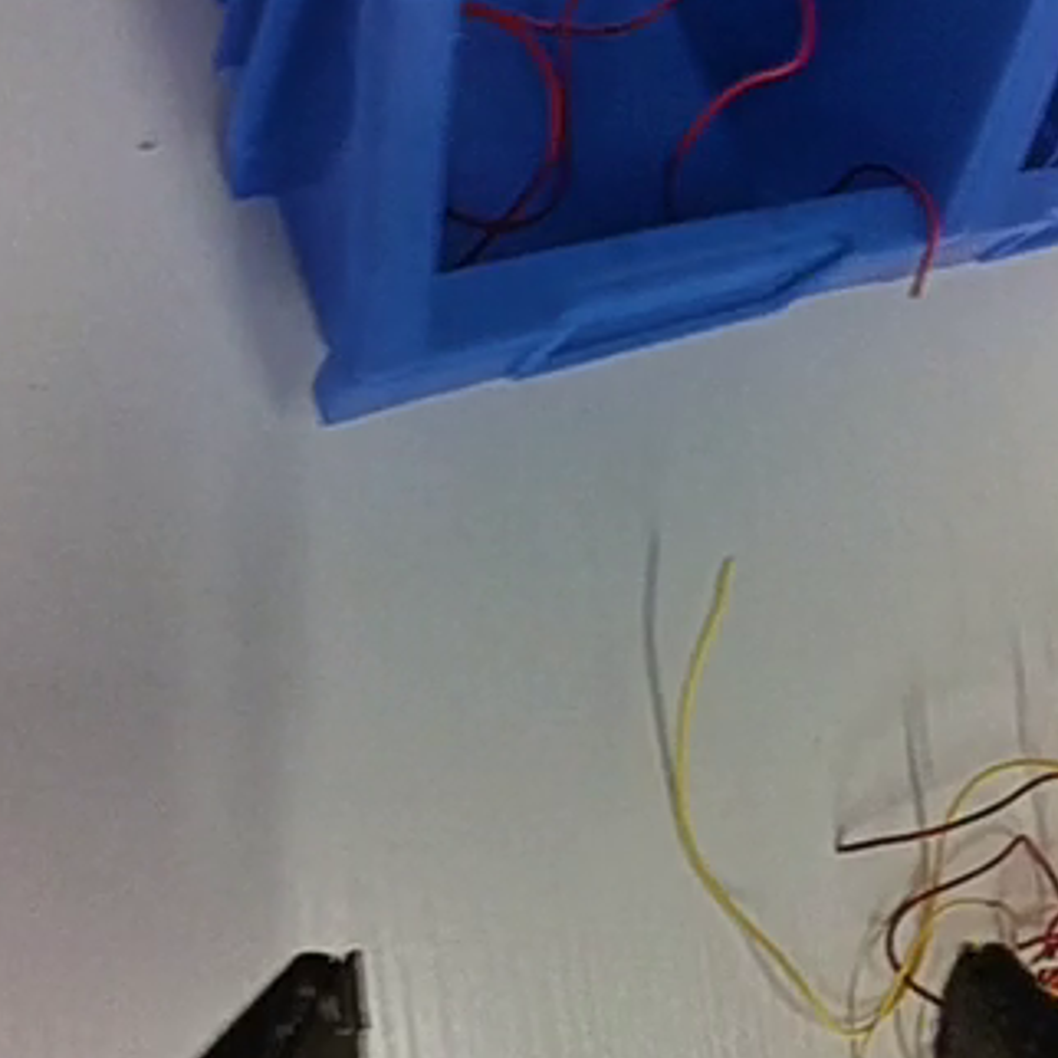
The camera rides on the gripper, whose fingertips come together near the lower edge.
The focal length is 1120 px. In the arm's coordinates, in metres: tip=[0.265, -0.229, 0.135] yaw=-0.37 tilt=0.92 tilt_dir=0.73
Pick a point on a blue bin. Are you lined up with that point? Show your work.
Blue bin: pixel (389, 110)
Going straight down, the gripper lands at: (307, 904)
Error right in the picture ≈ -0.021 m (measured parallel to the ground, though from here the point appears right of the landing spot)
Error up in the picture ≈ 0.112 m
Picture right, in the arm's axes = (cos(yaw), sin(yaw)) = (cos(-0.37), sin(-0.37)) = (0.932, -0.362)
Picture up, in the arm's axes = (-sin(yaw), cos(yaw)) = (0.362, 0.932)
Move = error right × picture right + error up × picture up = -0.021 × (0.932, -0.362) + 0.112 × (0.362, 0.932) = (0.021, 0.112) m
New position = tip + move = (0.265, -0.229) + (0.021, 0.112) = (0.286, -0.117) m
Length of the move = √(0.021² + 0.112²) = 0.114 m
Lined up (within 0.02 m)? 0.114 ≥ 0.02, so no
